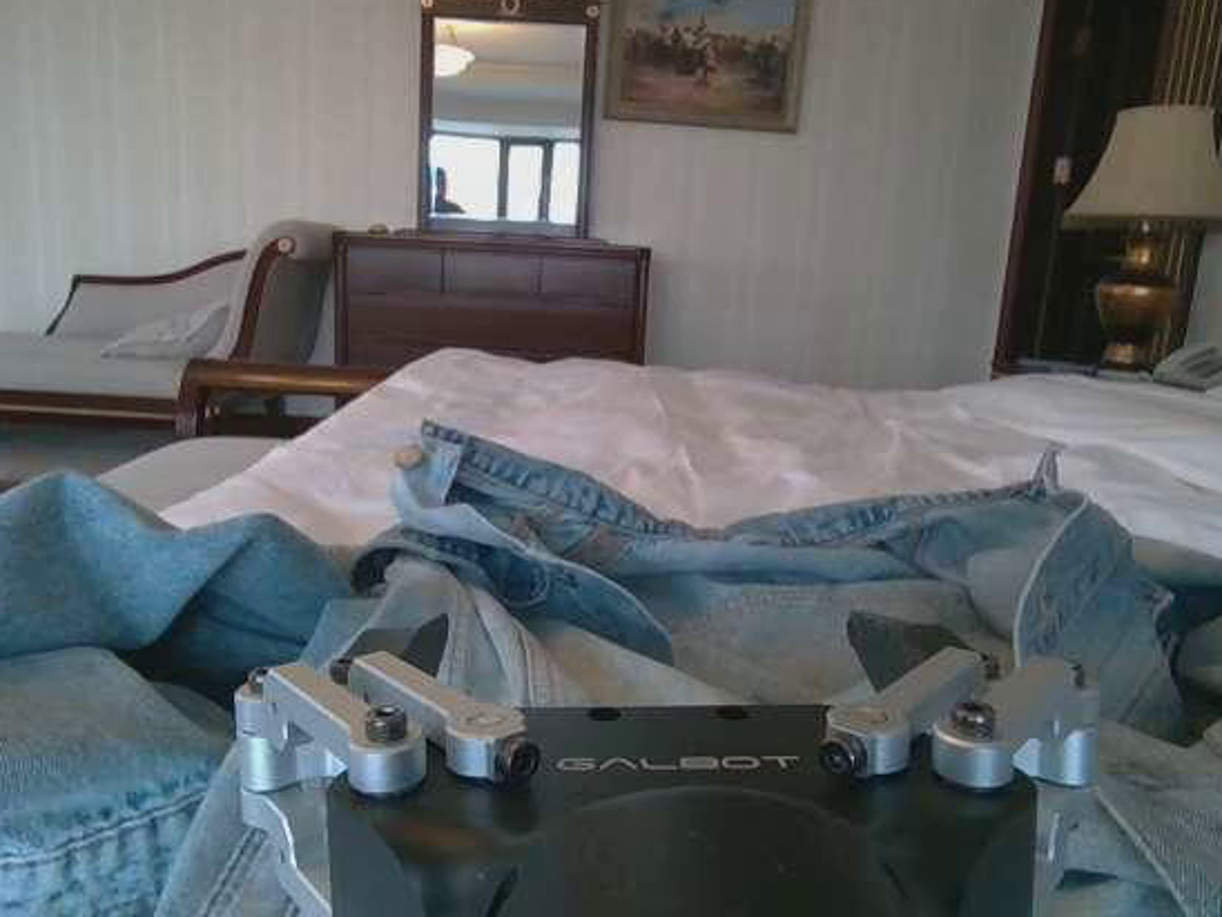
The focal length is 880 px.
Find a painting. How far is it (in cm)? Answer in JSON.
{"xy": [705, 39], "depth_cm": 352.5}
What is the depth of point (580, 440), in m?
1.04
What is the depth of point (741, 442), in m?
1.12
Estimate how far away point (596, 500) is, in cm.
56.8
